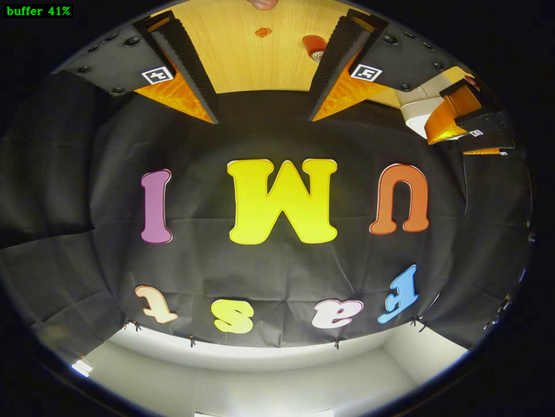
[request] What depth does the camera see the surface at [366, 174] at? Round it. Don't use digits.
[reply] Sixty centimetres
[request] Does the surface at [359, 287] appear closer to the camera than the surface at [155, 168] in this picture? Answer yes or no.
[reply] No
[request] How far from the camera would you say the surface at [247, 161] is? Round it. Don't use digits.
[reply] Fifty-seven centimetres
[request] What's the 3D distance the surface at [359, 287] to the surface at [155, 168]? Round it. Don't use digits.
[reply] Ninety-seven centimetres
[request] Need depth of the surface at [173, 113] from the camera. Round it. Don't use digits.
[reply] Fifty-six centimetres
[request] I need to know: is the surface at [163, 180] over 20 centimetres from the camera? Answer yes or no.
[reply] Yes
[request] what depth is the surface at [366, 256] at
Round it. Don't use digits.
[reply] Sixty-four centimetres
